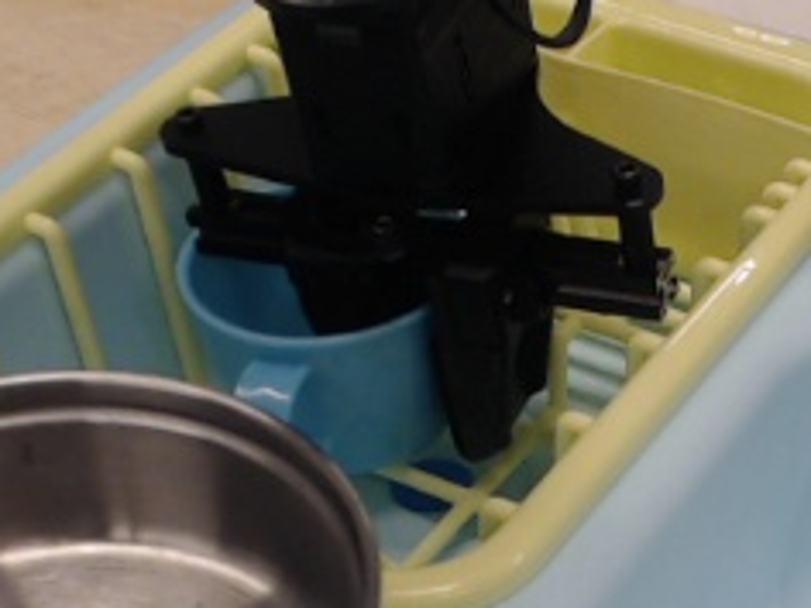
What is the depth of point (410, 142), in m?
0.373
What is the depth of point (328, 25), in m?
0.348
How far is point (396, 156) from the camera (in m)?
0.377
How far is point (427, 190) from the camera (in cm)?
38.1
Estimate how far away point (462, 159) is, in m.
0.382
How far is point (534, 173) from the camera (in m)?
0.384
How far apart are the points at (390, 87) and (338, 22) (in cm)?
2.0
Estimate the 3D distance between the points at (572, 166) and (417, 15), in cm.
4.3
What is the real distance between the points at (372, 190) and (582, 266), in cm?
4.1
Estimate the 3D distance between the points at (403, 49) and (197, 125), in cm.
6.5
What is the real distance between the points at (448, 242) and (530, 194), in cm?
2.8
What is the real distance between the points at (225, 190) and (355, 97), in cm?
5.6
